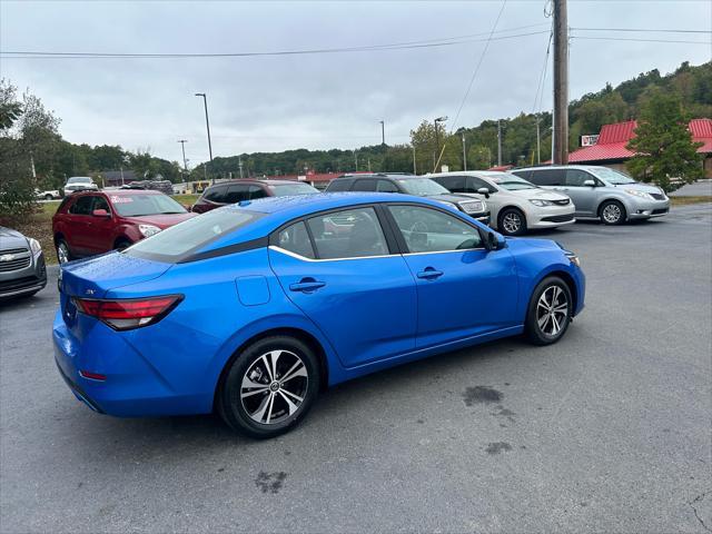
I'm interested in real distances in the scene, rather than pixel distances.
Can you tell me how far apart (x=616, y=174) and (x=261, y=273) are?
15358 millimetres

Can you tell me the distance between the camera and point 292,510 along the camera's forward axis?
8.58 ft

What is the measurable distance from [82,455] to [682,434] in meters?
3.78

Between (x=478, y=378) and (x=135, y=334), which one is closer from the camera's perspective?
(x=135, y=334)

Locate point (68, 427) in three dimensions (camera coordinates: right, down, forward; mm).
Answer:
(-2040, 1140, 3615)

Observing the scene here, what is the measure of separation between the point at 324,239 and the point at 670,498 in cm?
251

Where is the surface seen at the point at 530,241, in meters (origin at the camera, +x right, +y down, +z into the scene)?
(1.67, -0.24, 4.89)

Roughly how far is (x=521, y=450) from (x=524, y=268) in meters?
1.88

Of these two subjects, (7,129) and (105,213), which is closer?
(105,213)

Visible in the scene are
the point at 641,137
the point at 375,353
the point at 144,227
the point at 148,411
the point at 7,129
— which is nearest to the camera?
the point at 148,411

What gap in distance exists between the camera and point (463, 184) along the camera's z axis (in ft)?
46.9

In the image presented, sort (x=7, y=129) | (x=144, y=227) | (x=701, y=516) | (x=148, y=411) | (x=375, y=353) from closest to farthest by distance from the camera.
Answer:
(x=701, y=516)
(x=148, y=411)
(x=375, y=353)
(x=144, y=227)
(x=7, y=129)

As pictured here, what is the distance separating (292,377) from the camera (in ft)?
11.0

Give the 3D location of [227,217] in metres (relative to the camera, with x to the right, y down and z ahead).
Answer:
(-0.99, -0.38, 3.94)

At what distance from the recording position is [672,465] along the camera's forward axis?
287 centimetres

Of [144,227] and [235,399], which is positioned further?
[144,227]

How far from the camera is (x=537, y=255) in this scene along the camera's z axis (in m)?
4.67

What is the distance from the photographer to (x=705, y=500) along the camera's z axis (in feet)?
8.45

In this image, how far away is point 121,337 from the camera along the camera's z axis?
9.48ft

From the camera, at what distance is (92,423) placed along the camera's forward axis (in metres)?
3.66

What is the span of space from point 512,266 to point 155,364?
118 inches

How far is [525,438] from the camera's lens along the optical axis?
3209 mm

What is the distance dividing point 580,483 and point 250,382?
1.97 meters
